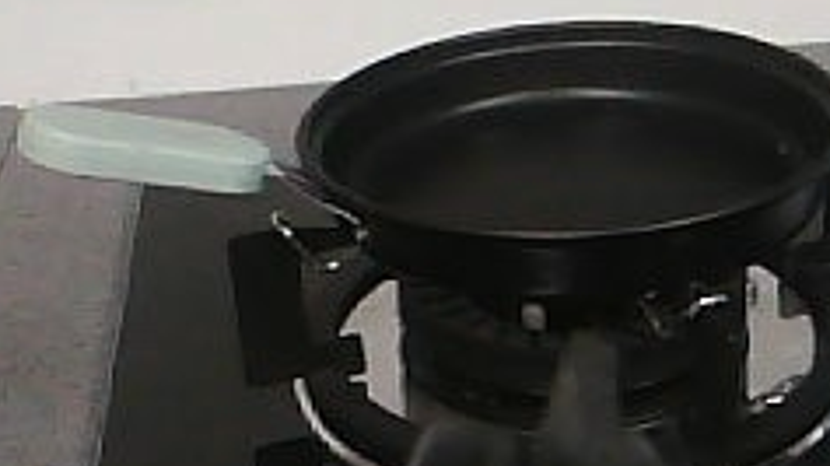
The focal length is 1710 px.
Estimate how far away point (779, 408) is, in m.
0.496
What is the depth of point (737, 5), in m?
0.801
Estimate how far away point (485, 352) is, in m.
0.492
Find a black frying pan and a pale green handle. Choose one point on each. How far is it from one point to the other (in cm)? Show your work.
Black frying pan: pixel (555, 159), depth ≈ 55.0 cm
Pale green handle: pixel (85, 141), depth ≈ 43.1 cm
Offset across the image ≈ 11.8 cm
Depth offset = 55.0 - 43.1 = 11.9 cm
Total distance = sqrt(offset across the image^2 + depth offset^2) = sqrt(11.8^2 + 11.9^2) = 16.8 cm
